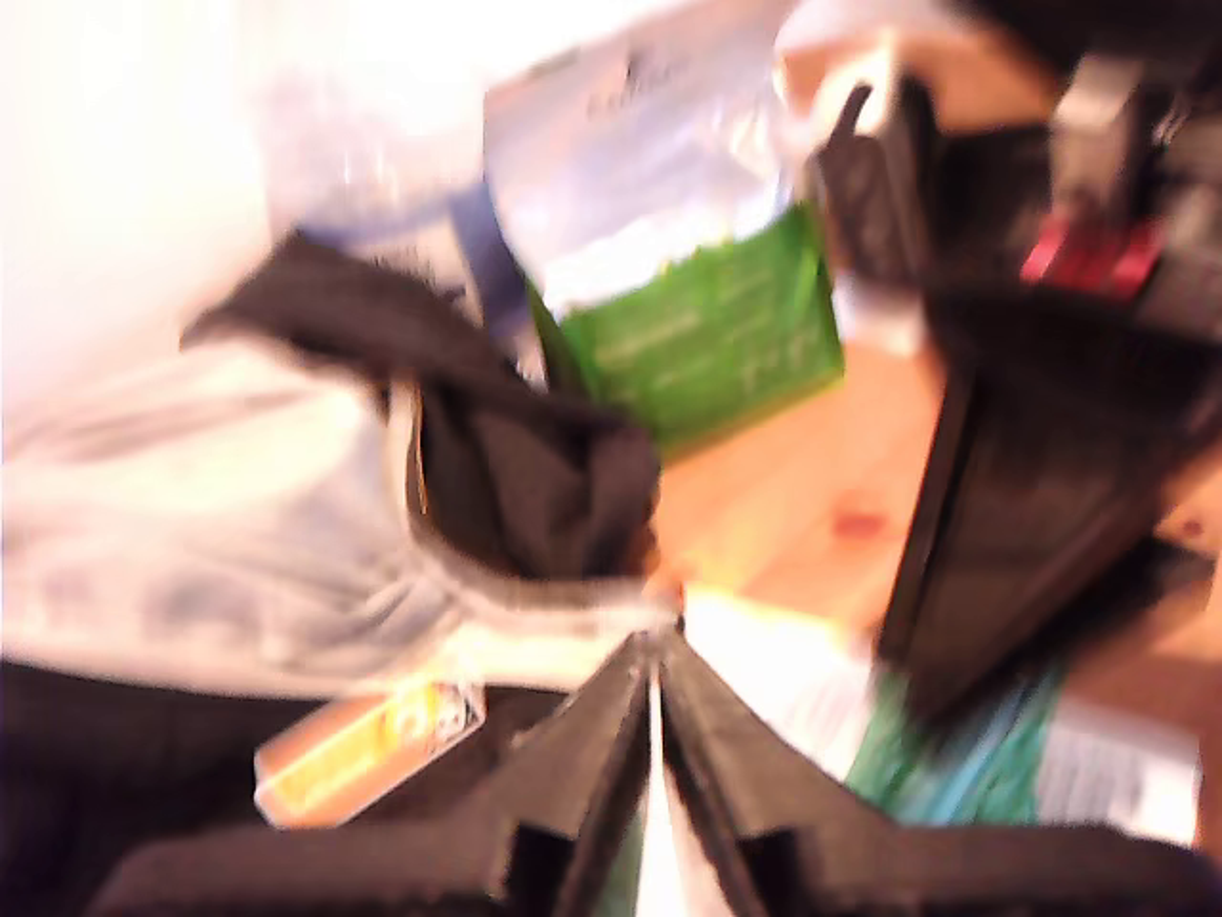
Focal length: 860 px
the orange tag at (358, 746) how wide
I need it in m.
0.05 m.

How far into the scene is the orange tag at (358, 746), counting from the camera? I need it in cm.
40 cm.

